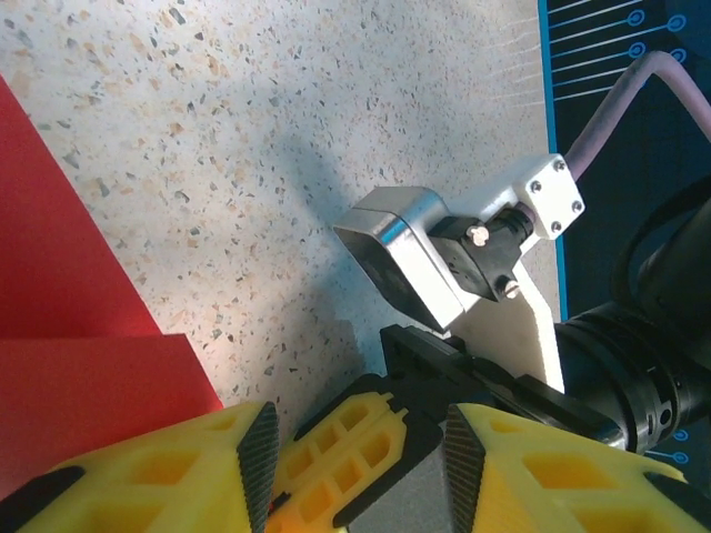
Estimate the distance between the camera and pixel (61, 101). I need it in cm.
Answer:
Seen from the camera, pixel (61, 101) lies at a depth of 9.9 cm.
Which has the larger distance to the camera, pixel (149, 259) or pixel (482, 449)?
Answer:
Between pixel (482, 449) and pixel (149, 259), the one that lies farther from the camera is pixel (149, 259).
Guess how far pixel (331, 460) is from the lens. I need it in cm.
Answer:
The image puts pixel (331, 460) at a depth of 13.6 cm.
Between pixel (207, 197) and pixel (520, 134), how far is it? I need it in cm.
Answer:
The Euclidean distance from pixel (520, 134) to pixel (207, 197) measures 36.9 cm.
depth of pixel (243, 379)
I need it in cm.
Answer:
The estimated depth of pixel (243, 379) from the camera is 14.1 cm.
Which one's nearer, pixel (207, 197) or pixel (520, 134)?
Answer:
Between pixel (207, 197) and pixel (520, 134), the one closer to the camera is pixel (207, 197).
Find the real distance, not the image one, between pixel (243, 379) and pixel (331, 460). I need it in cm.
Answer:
Measured in 3D, the distance from pixel (243, 379) to pixel (331, 460) is 3.8 cm.
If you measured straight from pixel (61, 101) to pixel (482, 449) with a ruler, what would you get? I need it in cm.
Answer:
The segment joining pixel (61, 101) and pixel (482, 449) has a length of 11.6 cm.
